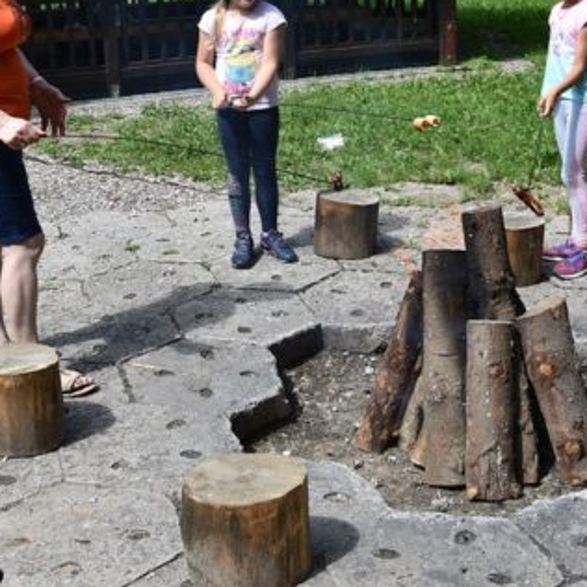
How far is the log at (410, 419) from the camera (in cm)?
423.4
